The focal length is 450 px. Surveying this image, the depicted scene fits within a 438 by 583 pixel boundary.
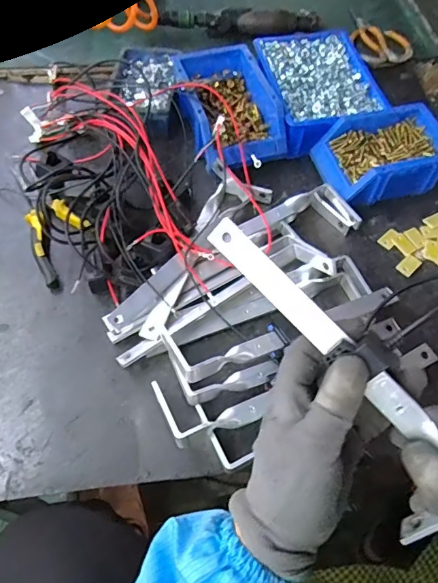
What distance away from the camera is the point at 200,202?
593 mm

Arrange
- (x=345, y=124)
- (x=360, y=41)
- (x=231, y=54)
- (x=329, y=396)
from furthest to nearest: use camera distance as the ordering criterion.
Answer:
1. (x=360, y=41)
2. (x=231, y=54)
3. (x=345, y=124)
4. (x=329, y=396)

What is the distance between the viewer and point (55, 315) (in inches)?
19.86

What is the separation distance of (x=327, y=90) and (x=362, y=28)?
24.0 cm

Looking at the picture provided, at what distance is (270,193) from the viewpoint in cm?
59.0

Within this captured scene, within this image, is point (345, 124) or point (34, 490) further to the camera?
point (345, 124)

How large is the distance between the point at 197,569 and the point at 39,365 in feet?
0.94

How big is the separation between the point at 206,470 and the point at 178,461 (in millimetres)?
28

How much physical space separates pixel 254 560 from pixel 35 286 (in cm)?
38.8

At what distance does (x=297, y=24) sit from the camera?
29.84 inches

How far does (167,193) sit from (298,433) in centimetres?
37.3

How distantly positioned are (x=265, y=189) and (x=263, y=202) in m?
0.02

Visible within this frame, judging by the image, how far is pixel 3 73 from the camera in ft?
2.31

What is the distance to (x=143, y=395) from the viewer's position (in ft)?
1.53

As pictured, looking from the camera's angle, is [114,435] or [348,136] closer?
[114,435]

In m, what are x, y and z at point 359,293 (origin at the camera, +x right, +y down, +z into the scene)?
(0.159, 0.002, 0.512)

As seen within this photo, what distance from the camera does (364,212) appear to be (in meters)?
0.59

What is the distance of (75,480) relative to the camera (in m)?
0.41

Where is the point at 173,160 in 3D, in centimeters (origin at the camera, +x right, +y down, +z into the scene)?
(-6.7, -19.1, 66.0)

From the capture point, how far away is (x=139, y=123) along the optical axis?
56.2cm

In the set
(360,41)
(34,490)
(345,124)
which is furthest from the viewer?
(360,41)

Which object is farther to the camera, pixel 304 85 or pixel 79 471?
pixel 304 85

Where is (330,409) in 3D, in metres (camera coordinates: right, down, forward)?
(0.067, 0.071, 0.272)
